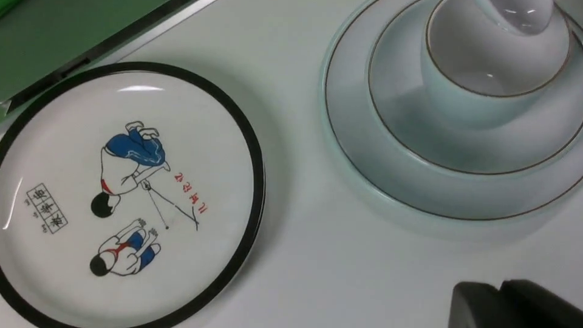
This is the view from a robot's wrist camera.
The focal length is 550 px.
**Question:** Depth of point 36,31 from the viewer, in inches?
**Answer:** 16.9 inches

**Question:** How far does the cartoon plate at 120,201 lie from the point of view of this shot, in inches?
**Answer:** 14.5 inches

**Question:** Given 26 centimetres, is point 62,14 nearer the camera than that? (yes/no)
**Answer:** no

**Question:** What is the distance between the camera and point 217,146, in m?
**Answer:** 0.372 metres

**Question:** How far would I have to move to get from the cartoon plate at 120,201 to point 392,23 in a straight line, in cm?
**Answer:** 21.2 centimetres

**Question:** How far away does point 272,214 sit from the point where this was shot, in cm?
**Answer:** 36.1 centimetres

